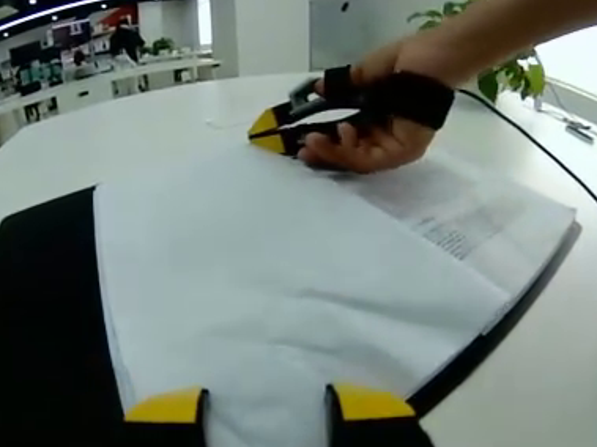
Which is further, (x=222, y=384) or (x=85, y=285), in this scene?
(x=85, y=285)

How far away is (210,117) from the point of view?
1.697 feet

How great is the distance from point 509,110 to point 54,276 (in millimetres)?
1086

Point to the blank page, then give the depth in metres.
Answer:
(265, 271), 0.180 metres

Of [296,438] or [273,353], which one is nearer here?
[296,438]

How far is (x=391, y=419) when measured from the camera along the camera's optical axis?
85 millimetres

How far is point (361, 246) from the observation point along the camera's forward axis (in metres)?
0.197

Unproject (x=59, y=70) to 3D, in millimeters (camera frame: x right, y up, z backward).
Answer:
(-3330, 2276, -3442)

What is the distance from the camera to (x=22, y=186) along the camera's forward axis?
1.011 ft

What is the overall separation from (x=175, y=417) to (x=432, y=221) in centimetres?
19.9

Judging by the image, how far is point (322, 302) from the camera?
159 millimetres

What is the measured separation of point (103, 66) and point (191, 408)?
3988 millimetres

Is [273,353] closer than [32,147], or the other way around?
[273,353]

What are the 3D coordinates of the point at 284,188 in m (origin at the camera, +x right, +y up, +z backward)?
(-0.011, 0.028, -0.262)

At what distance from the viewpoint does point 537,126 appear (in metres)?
0.673

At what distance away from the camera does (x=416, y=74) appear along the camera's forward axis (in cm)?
20.4

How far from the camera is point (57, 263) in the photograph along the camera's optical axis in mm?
186

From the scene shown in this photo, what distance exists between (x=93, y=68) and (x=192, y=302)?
13.617ft
